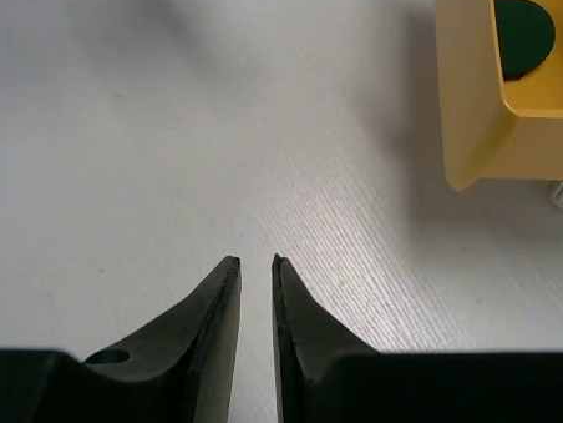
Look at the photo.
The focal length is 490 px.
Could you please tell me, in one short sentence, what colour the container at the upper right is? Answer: The container is yellow.
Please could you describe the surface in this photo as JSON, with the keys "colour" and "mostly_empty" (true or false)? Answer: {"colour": "grey", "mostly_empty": true}
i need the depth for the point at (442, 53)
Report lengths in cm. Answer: 26.7
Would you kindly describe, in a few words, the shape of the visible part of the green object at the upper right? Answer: Rounded, with a curved edge
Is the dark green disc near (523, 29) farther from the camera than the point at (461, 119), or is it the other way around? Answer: dark green disc near (523, 29)
